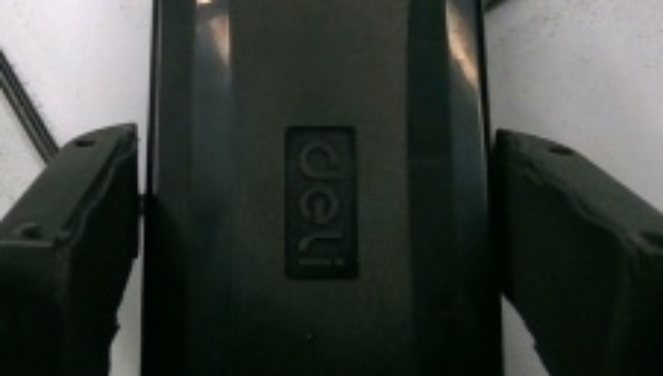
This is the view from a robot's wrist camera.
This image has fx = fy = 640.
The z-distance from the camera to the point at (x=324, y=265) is 79 millimeters.
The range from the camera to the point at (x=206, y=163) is 79 millimeters.
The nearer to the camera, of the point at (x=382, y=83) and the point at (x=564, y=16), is the point at (x=382, y=83).
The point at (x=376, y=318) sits 79 millimeters from the camera.
